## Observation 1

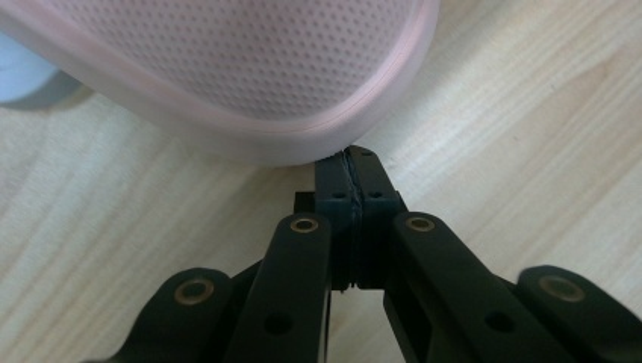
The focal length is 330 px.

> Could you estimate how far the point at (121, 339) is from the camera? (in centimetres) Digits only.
11
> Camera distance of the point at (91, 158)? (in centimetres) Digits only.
11
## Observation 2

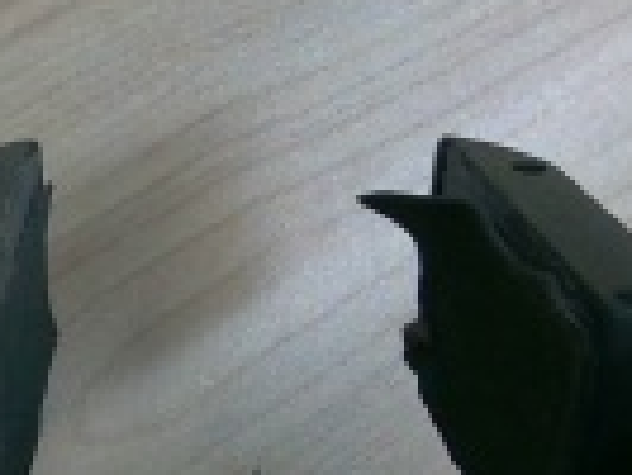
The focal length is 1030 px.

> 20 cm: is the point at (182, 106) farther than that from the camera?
no
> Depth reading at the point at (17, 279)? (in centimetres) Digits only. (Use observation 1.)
11
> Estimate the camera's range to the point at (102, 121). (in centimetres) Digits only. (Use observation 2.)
13
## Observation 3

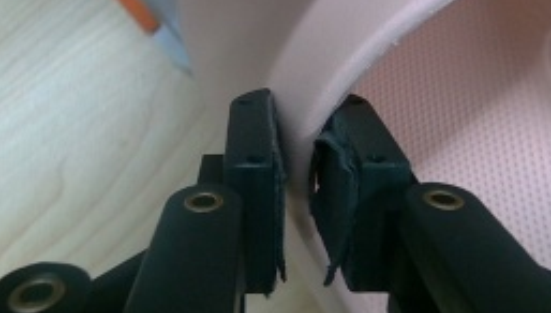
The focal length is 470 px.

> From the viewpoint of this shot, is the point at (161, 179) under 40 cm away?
yes
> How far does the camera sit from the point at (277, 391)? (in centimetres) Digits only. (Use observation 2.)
14
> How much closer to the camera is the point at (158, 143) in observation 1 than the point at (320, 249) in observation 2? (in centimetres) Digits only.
3
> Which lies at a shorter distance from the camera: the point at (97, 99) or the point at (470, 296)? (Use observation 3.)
point at (470, 296)
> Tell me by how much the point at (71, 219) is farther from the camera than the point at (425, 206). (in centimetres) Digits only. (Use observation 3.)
13
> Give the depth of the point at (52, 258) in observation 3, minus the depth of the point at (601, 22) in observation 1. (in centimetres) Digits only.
8
